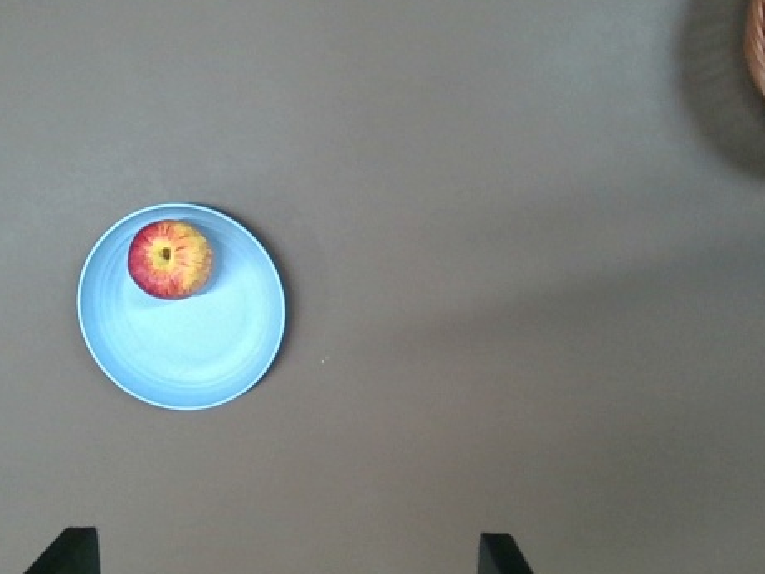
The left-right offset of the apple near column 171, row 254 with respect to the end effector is 129mm to the left.
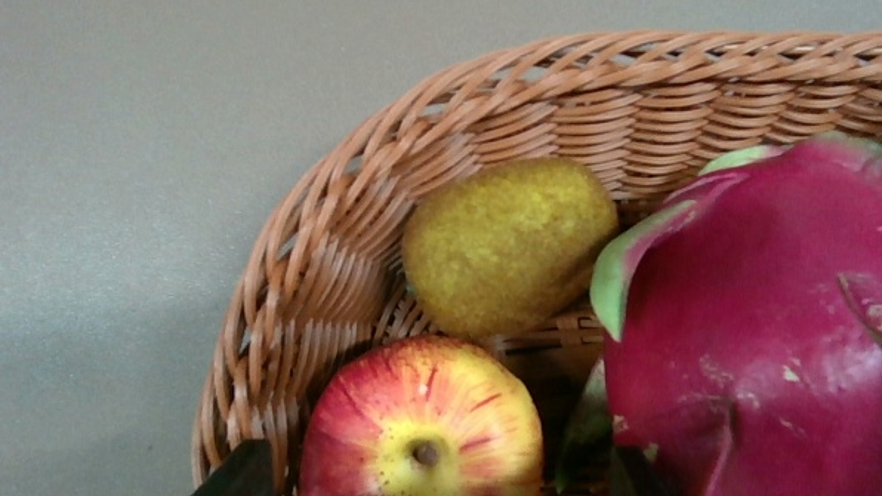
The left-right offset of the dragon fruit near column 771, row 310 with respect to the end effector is 76mm to the right.
